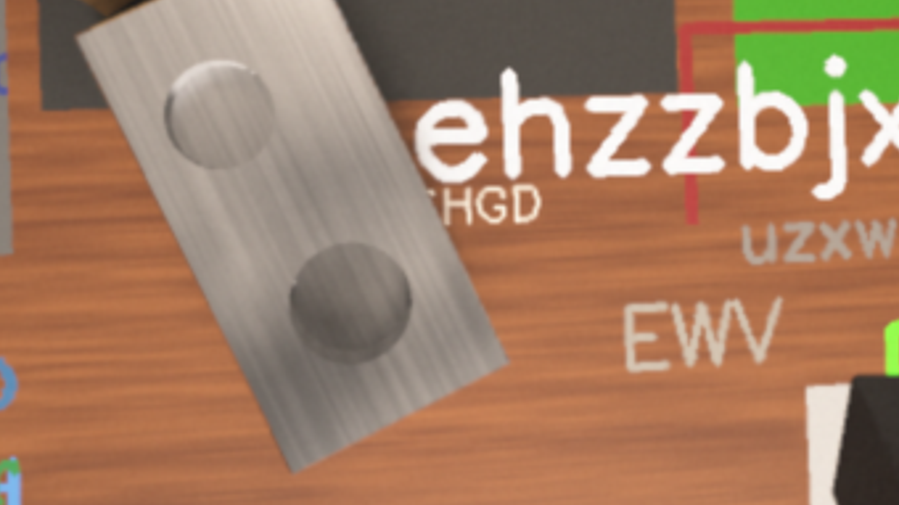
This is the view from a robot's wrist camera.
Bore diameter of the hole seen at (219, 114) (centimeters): 2
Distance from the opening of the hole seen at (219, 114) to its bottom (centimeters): 1
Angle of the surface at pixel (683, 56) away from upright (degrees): 90
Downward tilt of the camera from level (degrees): 84
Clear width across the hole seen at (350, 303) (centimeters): 2
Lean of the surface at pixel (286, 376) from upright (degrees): 90
